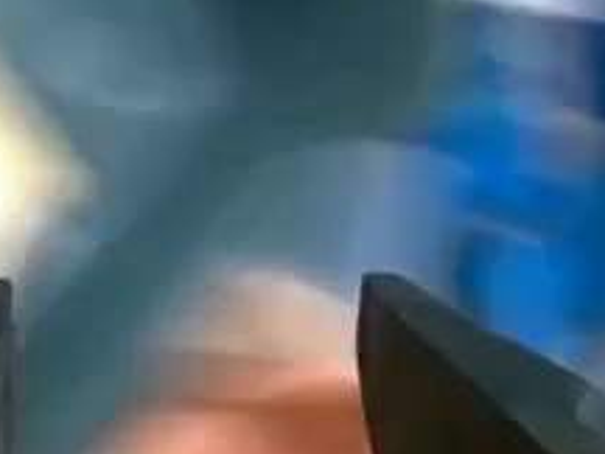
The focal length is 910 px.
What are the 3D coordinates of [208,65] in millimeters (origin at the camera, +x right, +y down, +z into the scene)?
(-23, -39, 218)

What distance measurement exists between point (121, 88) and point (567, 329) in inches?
7.07

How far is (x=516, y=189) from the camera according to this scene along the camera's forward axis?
11.53 inches

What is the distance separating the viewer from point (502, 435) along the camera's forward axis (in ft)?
0.254

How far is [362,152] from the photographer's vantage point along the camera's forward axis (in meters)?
0.211

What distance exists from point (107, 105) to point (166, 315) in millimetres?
56

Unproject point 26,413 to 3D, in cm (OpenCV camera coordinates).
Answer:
(-5.9, 4.0, 18.9)

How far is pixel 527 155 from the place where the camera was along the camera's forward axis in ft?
0.964

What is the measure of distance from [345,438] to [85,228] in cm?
7.8

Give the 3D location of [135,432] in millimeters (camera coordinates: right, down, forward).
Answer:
(-40, 49, 215)

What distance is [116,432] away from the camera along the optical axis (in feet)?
0.667

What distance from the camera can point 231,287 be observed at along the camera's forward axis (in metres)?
0.199

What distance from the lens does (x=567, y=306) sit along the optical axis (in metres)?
0.325

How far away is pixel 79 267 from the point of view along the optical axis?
19.7 centimetres

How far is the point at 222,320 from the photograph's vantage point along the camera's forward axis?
0.195 metres
